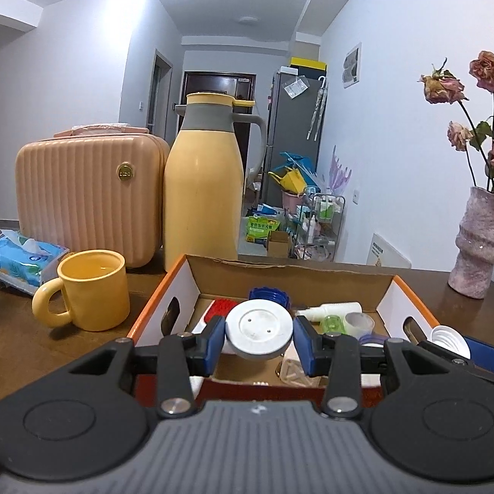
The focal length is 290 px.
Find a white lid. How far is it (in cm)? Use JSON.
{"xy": [258, 325], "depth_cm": 13.4}
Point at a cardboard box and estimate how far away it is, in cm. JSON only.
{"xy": [279, 241], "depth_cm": 220.5}
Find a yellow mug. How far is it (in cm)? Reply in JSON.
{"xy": [92, 283], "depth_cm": 29.0}
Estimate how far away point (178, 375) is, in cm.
7.4
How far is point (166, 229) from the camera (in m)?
0.460
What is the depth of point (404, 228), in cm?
121.7
